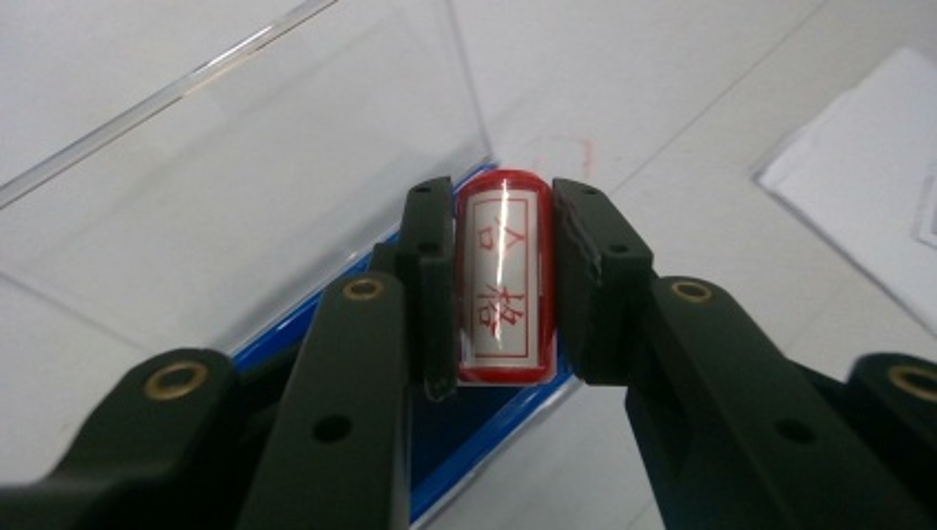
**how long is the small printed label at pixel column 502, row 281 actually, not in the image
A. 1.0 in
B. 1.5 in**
B

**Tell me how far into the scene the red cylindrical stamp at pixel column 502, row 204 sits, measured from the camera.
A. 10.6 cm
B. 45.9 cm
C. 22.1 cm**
A

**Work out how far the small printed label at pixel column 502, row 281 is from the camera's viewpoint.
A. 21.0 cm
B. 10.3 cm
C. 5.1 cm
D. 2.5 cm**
B

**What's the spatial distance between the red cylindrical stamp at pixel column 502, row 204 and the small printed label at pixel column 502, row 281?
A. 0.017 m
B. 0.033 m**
A

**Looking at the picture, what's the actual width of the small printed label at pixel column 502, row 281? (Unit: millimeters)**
15 mm

